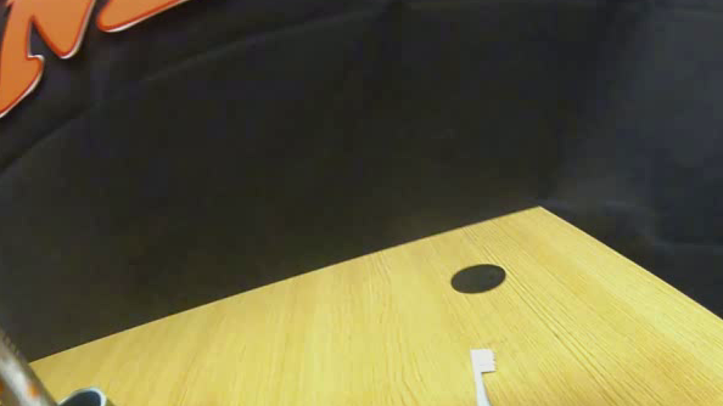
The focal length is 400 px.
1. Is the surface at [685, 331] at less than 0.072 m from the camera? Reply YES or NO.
NO
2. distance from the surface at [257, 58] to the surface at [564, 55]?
I get 0.279 m.
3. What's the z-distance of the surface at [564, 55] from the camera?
Somewhere near 0.320 m.
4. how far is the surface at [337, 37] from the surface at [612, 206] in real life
Best guess: 0.358 m.
